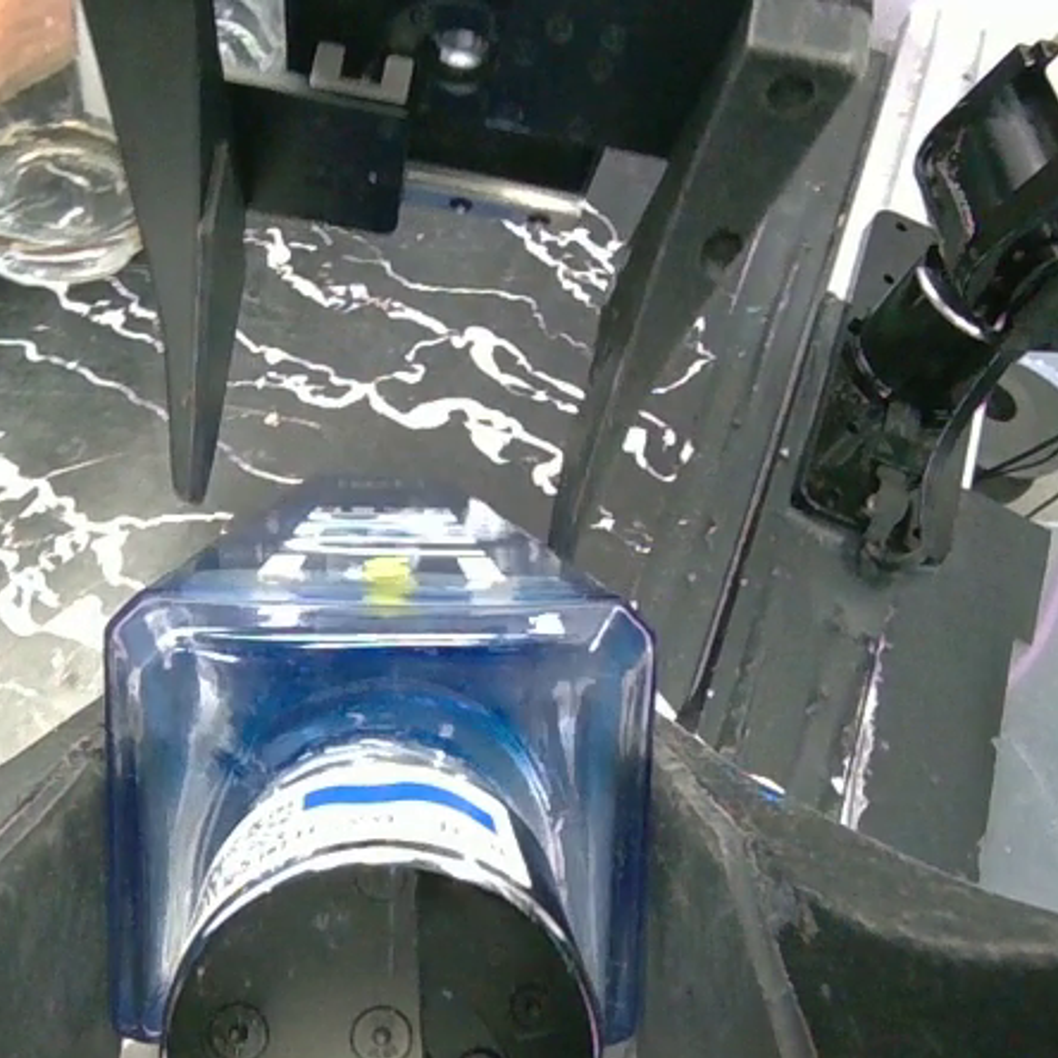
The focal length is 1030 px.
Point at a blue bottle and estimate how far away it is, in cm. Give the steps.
Pixel: (382, 677)
Edges: (110, 759), (648, 762)
Span in the image = sqrt((648 - 110)**2 + (762 - 759)**2) = 538 px
True span ~ 6.0 cm
Distance from the camera = focal length * true span / span in the image = 1030 * 6.0 / 538 = 11.5 cm
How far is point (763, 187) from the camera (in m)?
0.193
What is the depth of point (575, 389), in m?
0.455
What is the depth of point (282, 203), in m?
0.256
